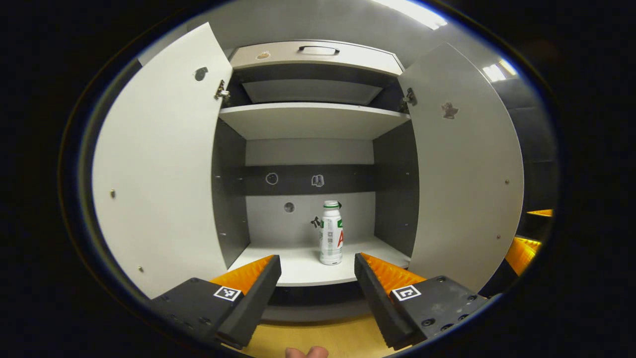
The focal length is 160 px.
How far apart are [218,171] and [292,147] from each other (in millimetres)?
315

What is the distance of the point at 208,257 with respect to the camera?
220 millimetres

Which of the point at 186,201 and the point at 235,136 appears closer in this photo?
the point at 186,201

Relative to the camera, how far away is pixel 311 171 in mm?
585

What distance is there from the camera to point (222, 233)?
319 mm

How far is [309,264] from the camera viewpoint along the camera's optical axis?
0.402 metres

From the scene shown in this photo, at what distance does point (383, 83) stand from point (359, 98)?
152 mm

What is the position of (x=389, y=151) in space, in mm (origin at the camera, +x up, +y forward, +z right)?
(115, 487, 243)

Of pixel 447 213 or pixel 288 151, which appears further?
pixel 288 151

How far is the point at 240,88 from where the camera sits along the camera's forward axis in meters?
0.375

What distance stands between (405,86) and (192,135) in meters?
0.518

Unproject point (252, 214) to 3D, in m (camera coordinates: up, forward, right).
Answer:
(-0.141, 0.552, -0.244)

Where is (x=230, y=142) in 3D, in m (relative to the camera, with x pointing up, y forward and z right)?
(0.128, 0.397, -0.250)

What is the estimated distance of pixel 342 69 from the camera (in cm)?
33.8

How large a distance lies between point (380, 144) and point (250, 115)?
17.89 inches

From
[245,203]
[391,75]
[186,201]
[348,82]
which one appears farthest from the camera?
[245,203]

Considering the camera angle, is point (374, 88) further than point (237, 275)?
Yes

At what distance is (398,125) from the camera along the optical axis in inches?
16.31

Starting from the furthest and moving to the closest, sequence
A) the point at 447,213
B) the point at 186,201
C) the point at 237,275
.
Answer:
the point at 447,213, the point at 186,201, the point at 237,275

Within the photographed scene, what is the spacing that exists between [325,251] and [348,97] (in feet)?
1.992

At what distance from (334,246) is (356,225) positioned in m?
0.242

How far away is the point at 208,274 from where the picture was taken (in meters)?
0.198

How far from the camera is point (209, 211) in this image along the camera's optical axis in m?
0.261
